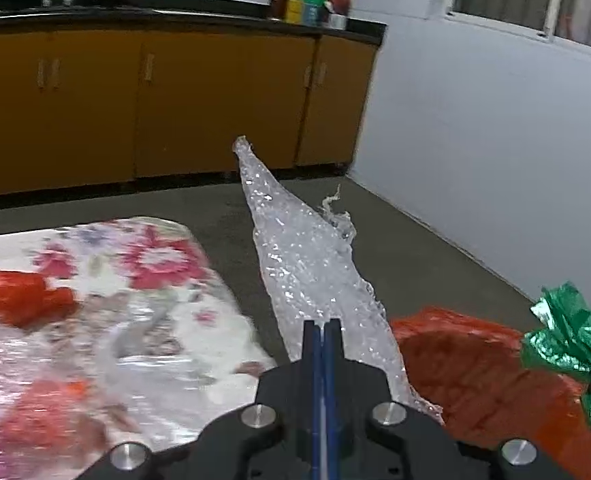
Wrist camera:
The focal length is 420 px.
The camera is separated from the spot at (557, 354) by 7.8 inches.
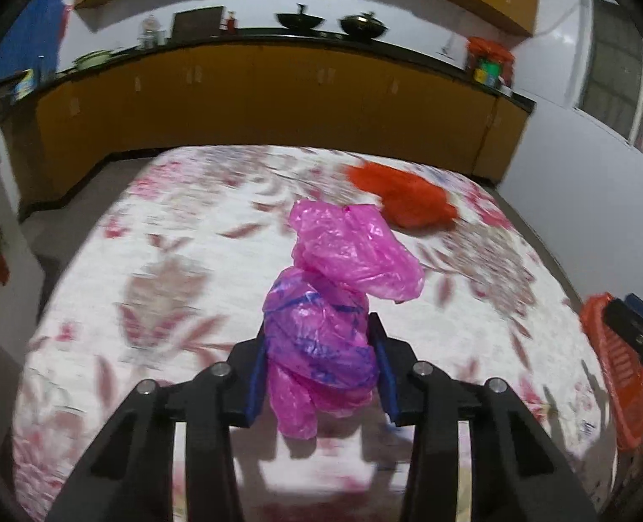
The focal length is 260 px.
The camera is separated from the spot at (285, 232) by 9.0 inches.
